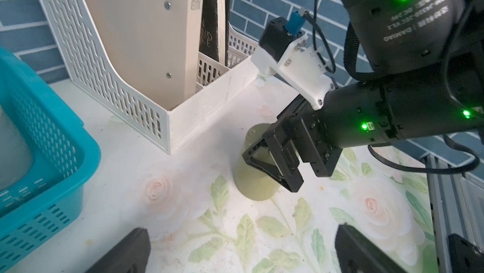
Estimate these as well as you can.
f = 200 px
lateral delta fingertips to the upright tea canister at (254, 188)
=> 0.7 inches right.
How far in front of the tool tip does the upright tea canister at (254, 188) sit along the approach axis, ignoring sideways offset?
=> About 5.9 inches.
